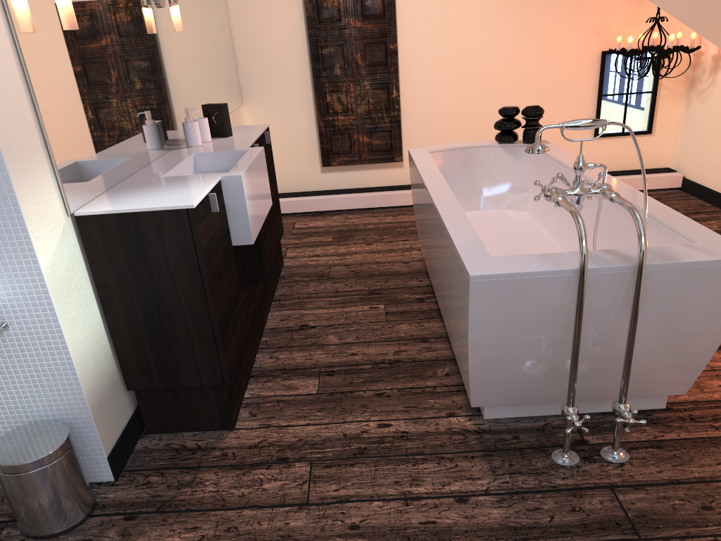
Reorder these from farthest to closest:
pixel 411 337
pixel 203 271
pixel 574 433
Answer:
pixel 411 337 → pixel 574 433 → pixel 203 271

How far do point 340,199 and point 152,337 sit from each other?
3019 mm

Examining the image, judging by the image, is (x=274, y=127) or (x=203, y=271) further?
(x=274, y=127)

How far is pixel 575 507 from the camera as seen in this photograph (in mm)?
1816

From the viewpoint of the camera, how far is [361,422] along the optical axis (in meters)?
2.27

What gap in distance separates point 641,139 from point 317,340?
3532mm

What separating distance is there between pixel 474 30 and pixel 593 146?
4.36ft

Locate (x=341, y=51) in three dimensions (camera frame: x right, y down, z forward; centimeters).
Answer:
(-14, -182, 464)

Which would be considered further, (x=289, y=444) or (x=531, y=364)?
(x=289, y=444)

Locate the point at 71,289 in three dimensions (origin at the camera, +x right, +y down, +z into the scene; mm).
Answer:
(-859, -19, 1854)

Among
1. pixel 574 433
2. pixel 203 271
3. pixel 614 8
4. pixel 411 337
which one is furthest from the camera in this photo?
pixel 614 8

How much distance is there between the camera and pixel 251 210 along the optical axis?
238 cm

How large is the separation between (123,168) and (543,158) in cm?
214

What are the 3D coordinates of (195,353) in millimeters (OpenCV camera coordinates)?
(-558, 198, 2108)

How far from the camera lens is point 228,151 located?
277cm

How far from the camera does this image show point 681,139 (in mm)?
4911

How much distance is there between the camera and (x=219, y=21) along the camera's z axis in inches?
166

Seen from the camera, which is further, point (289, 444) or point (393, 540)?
point (289, 444)

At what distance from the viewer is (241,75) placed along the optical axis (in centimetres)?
475

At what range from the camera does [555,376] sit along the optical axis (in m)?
2.02

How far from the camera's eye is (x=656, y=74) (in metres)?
4.48

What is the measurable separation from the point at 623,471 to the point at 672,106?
3917 mm

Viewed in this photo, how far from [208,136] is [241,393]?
4.40 ft
